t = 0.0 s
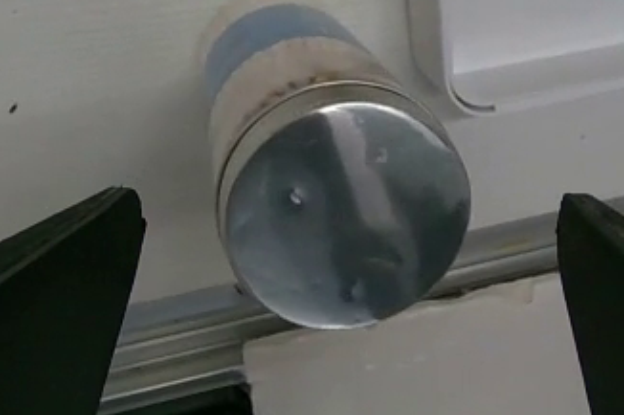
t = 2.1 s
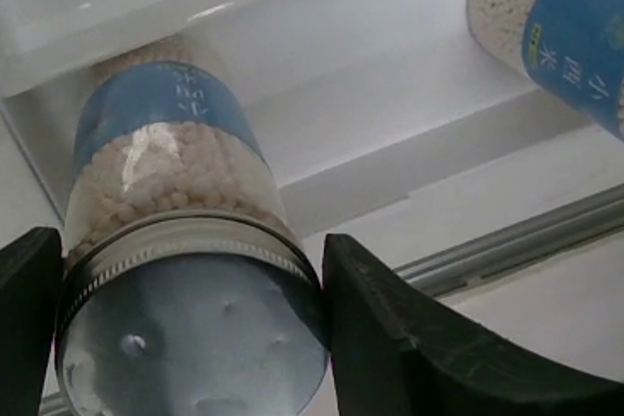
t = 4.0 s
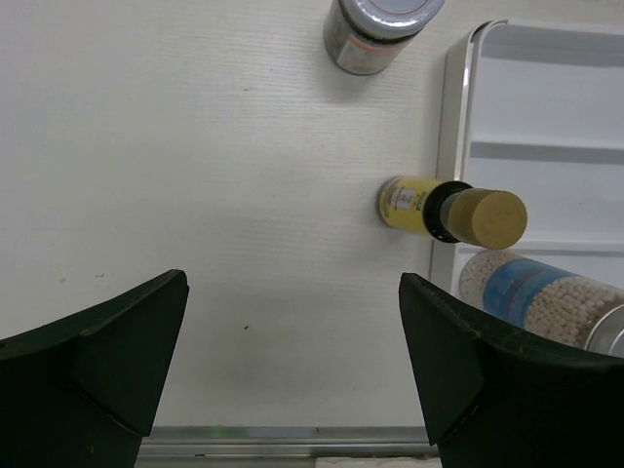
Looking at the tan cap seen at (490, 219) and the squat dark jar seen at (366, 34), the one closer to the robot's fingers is the tan cap.
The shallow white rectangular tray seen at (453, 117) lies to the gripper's right.
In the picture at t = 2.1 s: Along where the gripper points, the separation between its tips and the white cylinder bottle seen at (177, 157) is 2 cm.
